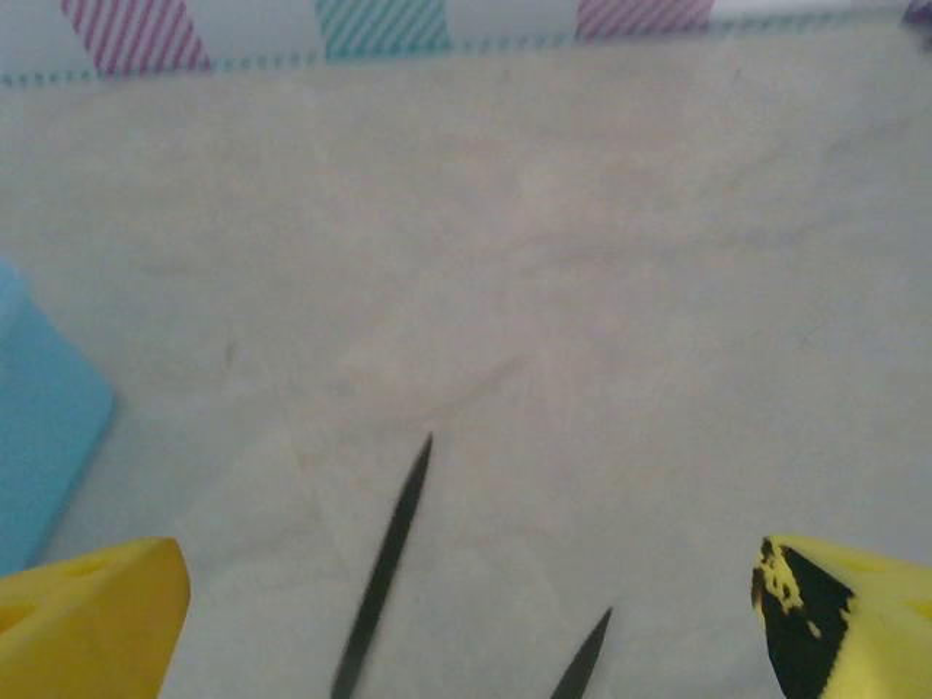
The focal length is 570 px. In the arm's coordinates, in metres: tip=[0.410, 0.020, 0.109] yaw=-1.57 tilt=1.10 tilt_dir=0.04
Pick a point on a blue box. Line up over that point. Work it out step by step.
Blue box: at (56, 401)
Where the gripper would land: (490, 663)
Gap right in the image ≈ -0.158 m
Gap up in the image ≈ 0.084 m
Image right, in the arm's axes = (cos(yaw), sin(yaw)) = (cos(-1.57), sin(-1.57)) = (0.001, -1.000)
Image up, in the arm's axes = (-sin(yaw), cos(yaw)) = (1.000, 0.001)
Move = gap right × image right + gap up × image up = -0.158 × (0.001, -1.000) + 0.084 × (1.000, 0.001) = (0.084, 0.158) m
New position = tip + move = (0.410, 0.020) + (0.084, 0.158) = (0.494, 0.178) m
Distance to move = √(0.084² + 0.158²) = 0.179 m
Lined up already (within 0.02 m)? 0.179 ≥ 0.02, so no
